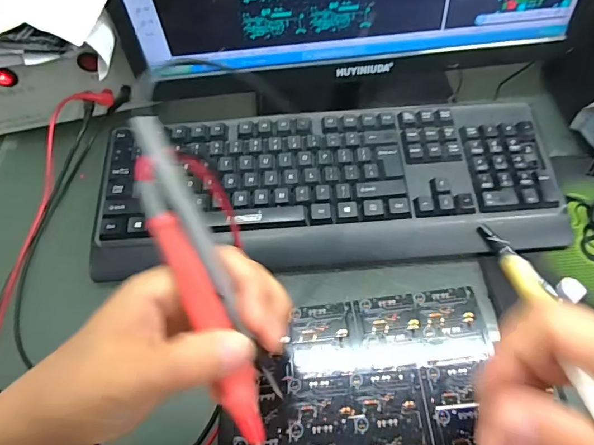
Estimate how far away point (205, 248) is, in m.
0.197
